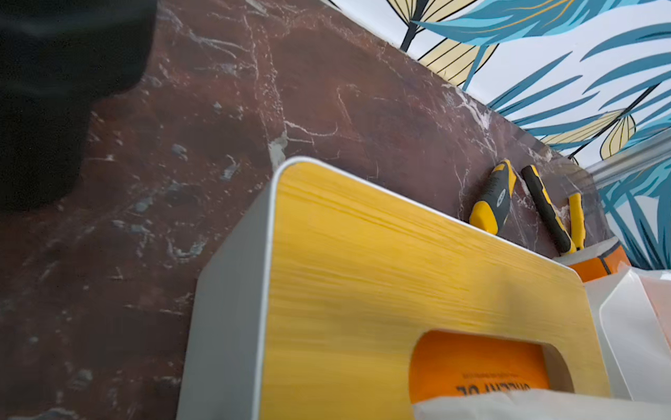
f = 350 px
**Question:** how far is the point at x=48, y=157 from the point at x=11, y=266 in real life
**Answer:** 0.052 m

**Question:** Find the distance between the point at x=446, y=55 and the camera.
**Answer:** 0.421 m, roughly.

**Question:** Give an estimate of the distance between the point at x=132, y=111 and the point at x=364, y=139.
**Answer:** Somewhere around 0.155 m.

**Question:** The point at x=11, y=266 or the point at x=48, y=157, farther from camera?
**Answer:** I think the point at x=11, y=266.

